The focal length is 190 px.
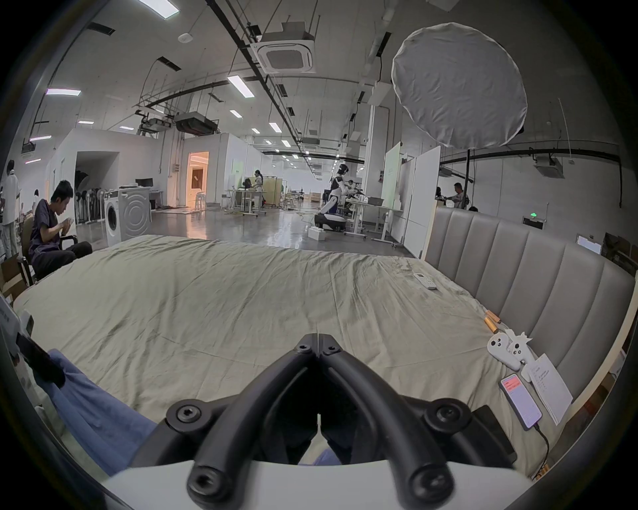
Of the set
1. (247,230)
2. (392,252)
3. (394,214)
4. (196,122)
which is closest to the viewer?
(392,252)

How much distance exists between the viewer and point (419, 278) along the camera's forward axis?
0.776 m

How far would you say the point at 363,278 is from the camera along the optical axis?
2.439 feet

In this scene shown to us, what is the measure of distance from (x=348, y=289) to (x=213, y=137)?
797.3cm

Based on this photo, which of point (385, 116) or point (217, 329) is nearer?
point (217, 329)

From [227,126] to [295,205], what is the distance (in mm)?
4508

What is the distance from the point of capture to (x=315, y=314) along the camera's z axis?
1.595 feet

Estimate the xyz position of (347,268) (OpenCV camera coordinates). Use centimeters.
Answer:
(12.3, 5.8, 83.2)

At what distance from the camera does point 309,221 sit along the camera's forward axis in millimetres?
5147

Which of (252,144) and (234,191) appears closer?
(234,191)

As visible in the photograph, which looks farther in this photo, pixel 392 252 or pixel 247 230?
pixel 247 230

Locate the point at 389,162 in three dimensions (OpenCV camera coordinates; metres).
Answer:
(1.660, -2.195, 3.904)

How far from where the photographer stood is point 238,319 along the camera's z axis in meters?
0.419

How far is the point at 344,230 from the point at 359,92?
16.157 ft

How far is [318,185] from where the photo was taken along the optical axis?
700.1 cm

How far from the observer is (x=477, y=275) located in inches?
23.99

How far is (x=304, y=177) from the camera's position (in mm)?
6952

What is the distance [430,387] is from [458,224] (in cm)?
79.7

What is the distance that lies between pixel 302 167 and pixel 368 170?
273.1 centimetres

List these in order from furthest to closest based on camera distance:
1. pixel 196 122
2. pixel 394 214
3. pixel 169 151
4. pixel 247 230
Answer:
1. pixel 169 151
2. pixel 196 122
3. pixel 394 214
4. pixel 247 230

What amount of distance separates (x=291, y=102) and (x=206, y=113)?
3332mm

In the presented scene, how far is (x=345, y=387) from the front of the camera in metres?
0.066

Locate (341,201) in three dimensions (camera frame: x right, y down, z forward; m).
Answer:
(0.529, -1.311, 4.470)
